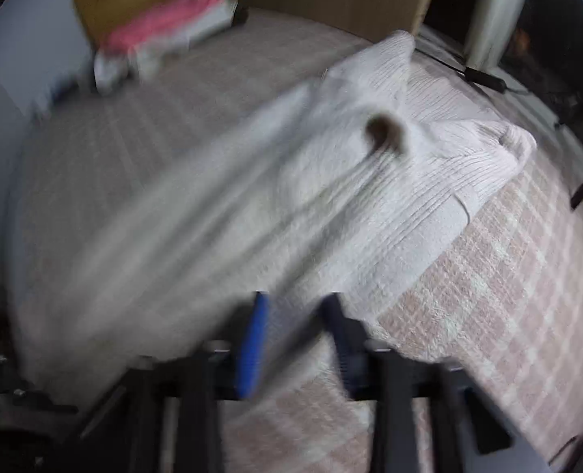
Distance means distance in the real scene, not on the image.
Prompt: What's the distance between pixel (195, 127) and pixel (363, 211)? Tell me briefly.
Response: 17.6 centimeters

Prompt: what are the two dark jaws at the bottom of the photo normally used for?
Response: they're used for gripping and picking things up.

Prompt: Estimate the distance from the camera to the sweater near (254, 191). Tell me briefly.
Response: Estimated at 16.0 centimeters.

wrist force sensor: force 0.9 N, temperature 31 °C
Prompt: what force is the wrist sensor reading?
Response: 0.9 N

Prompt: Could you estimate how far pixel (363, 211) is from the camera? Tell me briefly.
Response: It's 14.9 centimeters away.

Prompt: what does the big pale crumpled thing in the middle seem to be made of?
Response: soft fabric

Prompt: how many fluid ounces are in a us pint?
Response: 16 fluid ounces

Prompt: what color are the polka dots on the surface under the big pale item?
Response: there aren't any polka dots, the surface has a checked pattern.

